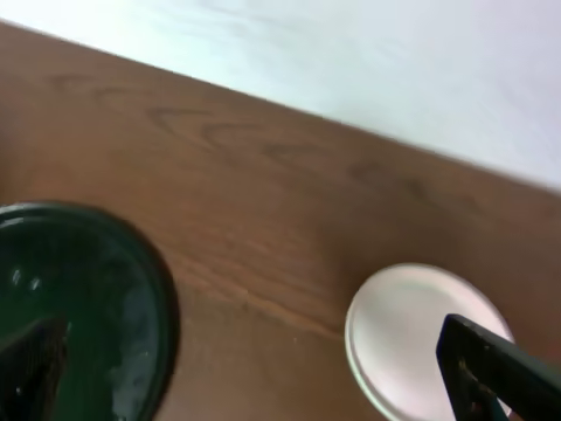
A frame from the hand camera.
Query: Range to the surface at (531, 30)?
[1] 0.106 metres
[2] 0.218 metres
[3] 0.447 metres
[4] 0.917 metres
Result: [3]
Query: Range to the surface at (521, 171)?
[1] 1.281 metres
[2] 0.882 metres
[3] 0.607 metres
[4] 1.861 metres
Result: [3]
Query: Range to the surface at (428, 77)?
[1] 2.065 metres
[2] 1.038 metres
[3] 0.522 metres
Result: [3]
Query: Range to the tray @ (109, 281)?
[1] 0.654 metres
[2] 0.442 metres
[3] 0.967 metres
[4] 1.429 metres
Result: [2]
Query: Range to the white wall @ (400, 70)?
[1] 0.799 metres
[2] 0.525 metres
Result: [2]
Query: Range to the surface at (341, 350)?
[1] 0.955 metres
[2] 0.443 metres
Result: [2]
